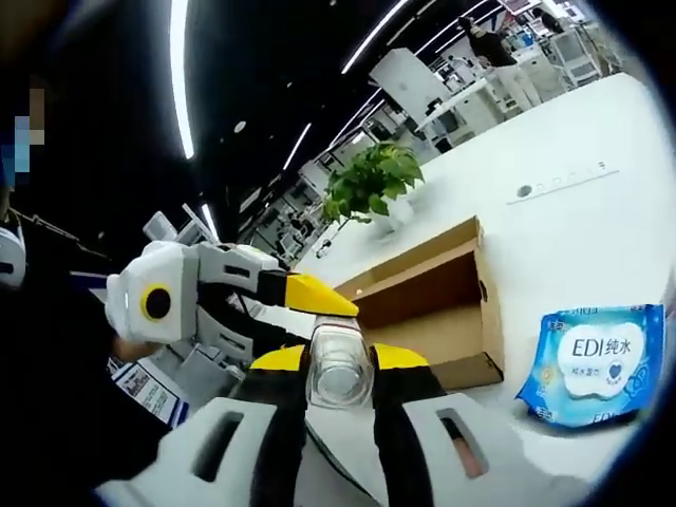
Input: Tell me the distance from the camera to point x=487, y=181.
Output: ~19.5 inches
Input: What is the distance between the camera and point x=225, y=82?
Output: ~77.5 inches
Input: Quick check: how far is point x=487, y=181 from point x=246, y=87?
Output: ~130.9 inches
Input: With point x=372, y=324 as zero, what's the depth of point x=361, y=176?
Output: ~7.6 inches
Input: Can you estimate how far point x=369, y=100 is from point x=361, y=176?
Output: ~226.8 inches
Input: Which one is closer up, point x=335, y=368 or point x=369, y=100?
Output: point x=335, y=368
Input: Is point x=246, y=87 less than 40 inches away from where the picture was taken? Reply YES or NO.
Output: NO
Input: How far would I have to move to get from point x=372, y=324 to point x=335, y=368 in a straight line?
Output: ~15.3 inches
